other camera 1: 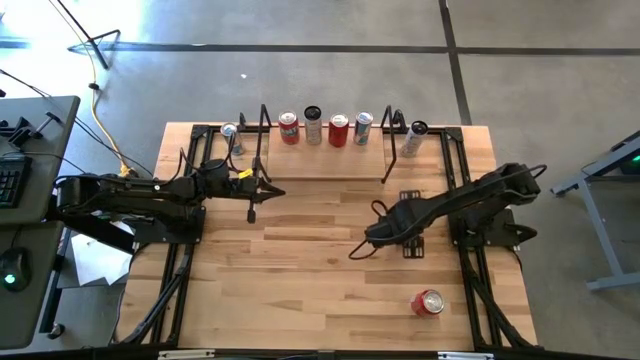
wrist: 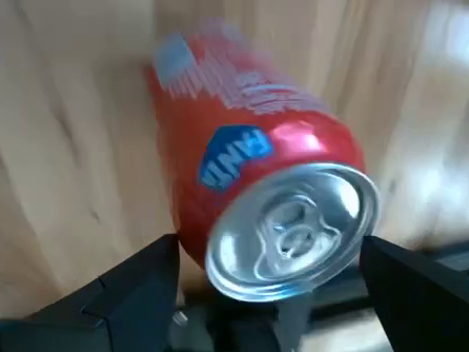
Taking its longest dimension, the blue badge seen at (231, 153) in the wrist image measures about 2.0 cm.
